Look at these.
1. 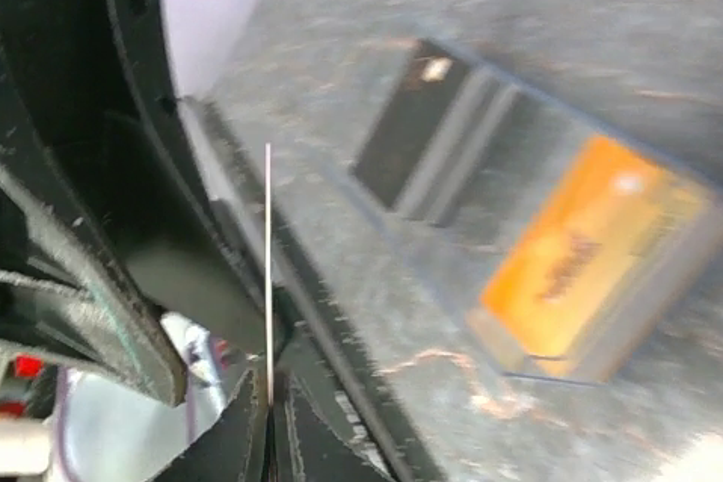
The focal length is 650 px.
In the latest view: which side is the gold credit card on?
Right.
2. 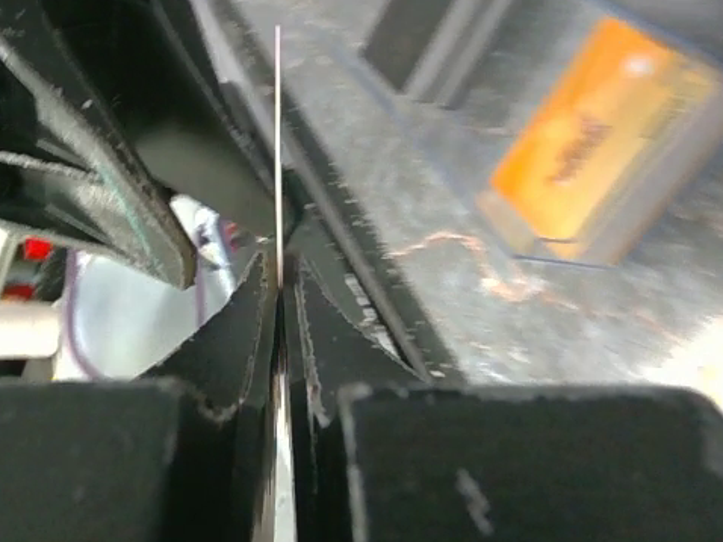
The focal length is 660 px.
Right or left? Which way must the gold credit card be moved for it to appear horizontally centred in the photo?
Left.
